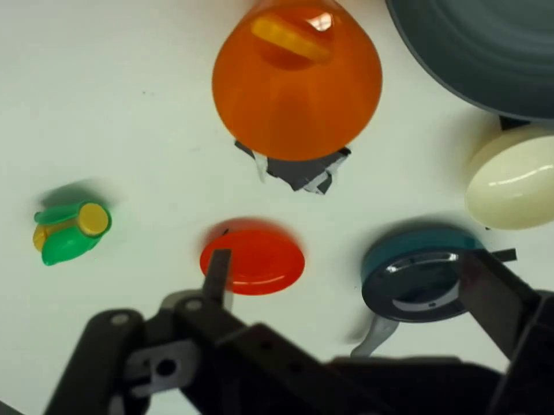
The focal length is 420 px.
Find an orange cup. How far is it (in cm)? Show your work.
Position in the image: (298, 67)
Opposite edges: (212, 80), (381, 80)
Apparent span = 381 − 212 = 169 px
Physical span ≈ 7.3 cm
Depth = focal length × physical span ÷ apparent span = 420 × 7.3 ÷ 169 = 18.1 cm
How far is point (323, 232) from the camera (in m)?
0.373
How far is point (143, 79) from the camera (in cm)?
27.7
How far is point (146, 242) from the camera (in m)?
0.391
